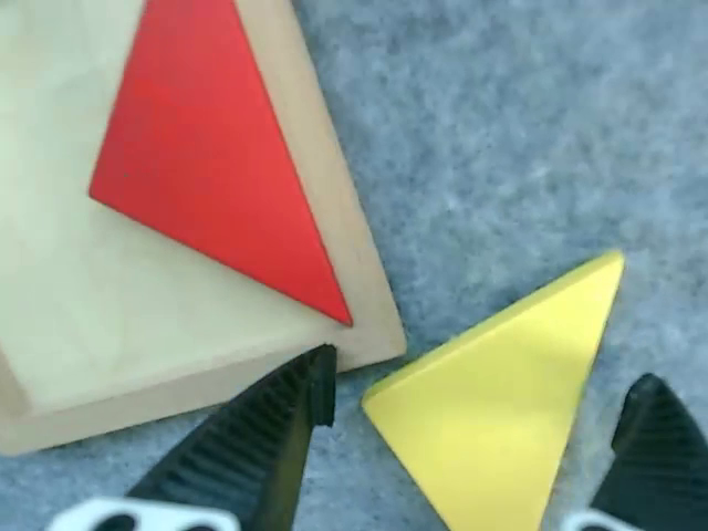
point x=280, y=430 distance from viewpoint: 9 cm
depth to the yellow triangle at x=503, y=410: 12 cm
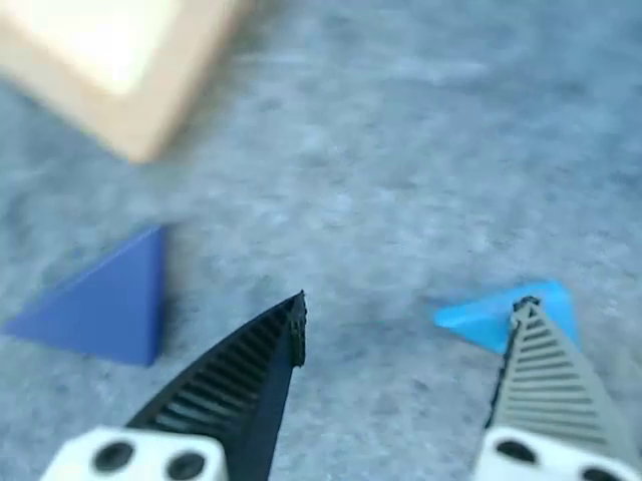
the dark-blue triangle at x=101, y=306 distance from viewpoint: 13 cm
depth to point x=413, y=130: 11 cm
